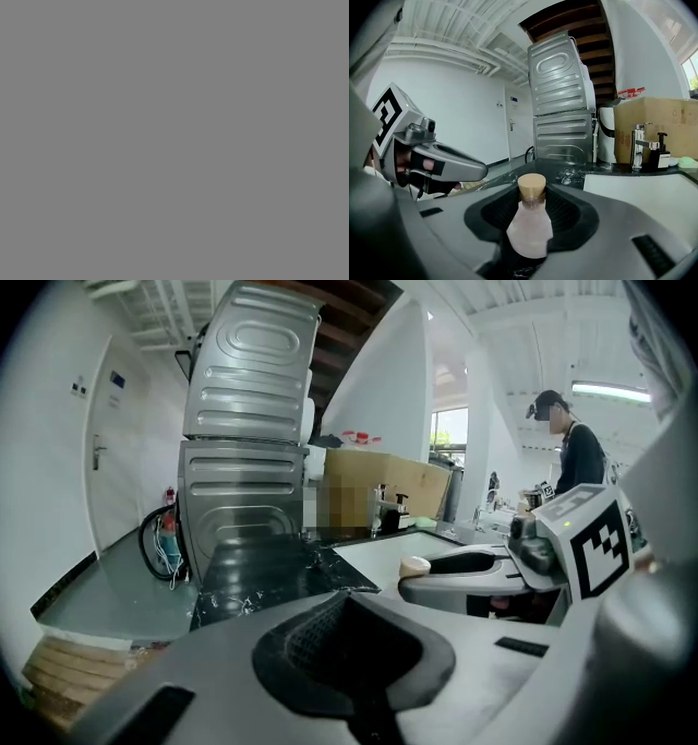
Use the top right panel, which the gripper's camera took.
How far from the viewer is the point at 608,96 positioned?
1409mm

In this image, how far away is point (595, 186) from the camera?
0.679ft

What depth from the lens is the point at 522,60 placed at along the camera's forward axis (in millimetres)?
1820

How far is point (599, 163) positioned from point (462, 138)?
198.2cm

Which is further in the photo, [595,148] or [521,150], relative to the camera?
[521,150]

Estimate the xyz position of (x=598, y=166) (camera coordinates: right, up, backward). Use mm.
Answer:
(305, -111, -294)

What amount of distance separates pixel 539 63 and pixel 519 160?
2125 mm

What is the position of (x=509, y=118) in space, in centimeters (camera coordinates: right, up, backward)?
(-39.8, 58.2, -244.0)

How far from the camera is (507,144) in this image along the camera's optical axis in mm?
2419

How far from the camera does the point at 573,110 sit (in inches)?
23.41

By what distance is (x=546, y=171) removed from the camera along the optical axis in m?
0.334

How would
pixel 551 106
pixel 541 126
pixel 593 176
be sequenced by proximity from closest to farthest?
pixel 593 176 < pixel 551 106 < pixel 541 126

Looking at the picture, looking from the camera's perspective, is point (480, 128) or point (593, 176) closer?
point (593, 176)

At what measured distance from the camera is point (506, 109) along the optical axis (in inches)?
92.85

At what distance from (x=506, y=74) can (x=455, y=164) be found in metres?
2.947

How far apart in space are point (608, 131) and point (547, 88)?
0.955 meters

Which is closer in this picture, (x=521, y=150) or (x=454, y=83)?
(x=454, y=83)

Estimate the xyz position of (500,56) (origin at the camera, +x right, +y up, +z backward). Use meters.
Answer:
(-0.480, 1.644, -1.392)

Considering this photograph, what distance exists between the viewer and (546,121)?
2.426 ft

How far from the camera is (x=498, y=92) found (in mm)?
2138

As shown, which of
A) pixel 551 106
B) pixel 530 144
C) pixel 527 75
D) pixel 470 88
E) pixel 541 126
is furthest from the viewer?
pixel 530 144

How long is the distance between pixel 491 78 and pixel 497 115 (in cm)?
97.7

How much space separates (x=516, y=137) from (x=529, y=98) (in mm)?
1562
